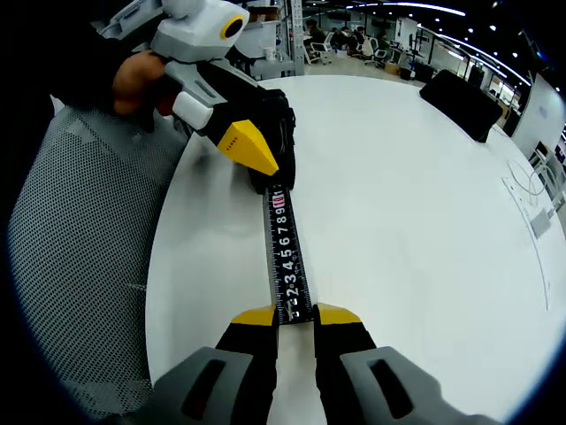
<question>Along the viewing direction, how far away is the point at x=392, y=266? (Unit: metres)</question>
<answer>Looks like 0.13m.</answer>
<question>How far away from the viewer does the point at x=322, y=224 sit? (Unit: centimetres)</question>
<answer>That's 16cm.</answer>
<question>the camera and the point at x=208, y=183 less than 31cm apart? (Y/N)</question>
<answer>Y</answer>
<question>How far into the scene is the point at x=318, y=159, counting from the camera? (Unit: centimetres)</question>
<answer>20cm from the camera.</answer>
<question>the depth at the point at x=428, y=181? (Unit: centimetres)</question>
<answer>The depth is 18cm.</answer>
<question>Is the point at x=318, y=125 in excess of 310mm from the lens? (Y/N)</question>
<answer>N</answer>
